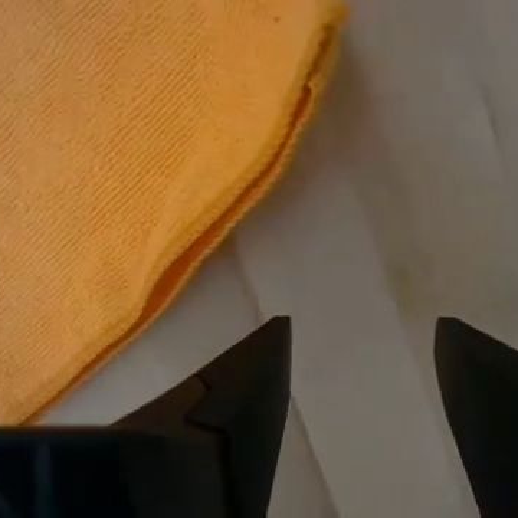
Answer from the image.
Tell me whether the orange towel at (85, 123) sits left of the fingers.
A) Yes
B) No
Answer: A
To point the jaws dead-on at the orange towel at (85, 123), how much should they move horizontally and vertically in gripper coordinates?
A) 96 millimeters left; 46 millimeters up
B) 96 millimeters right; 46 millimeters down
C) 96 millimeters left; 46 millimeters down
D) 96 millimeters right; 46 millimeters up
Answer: A
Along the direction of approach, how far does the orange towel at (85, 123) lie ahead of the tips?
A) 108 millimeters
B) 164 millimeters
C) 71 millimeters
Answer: C
